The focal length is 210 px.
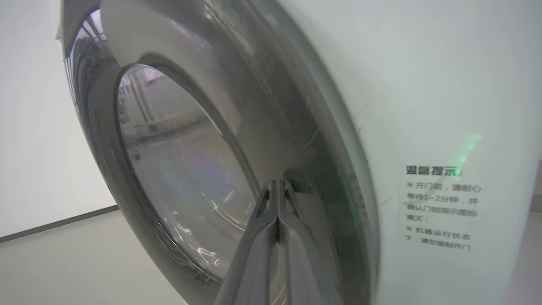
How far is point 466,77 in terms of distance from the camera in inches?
2.84

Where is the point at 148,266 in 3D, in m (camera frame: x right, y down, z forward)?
(-0.483, 0.465, 0.826)

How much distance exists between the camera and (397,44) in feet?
0.311

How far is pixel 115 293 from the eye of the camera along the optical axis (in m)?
0.734

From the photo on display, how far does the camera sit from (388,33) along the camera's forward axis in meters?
0.096

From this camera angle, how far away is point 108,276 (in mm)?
818

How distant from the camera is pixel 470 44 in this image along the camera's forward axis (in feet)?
0.222

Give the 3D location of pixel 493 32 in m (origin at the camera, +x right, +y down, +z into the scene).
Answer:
(0.074, -0.039, 0.063)

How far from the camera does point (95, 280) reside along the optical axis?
810 mm

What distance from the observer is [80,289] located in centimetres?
76.8

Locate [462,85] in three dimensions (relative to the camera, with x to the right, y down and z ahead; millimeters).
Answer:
(71, -24, 74)

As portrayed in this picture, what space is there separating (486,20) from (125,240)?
1306mm

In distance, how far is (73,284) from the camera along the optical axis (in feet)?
2.620
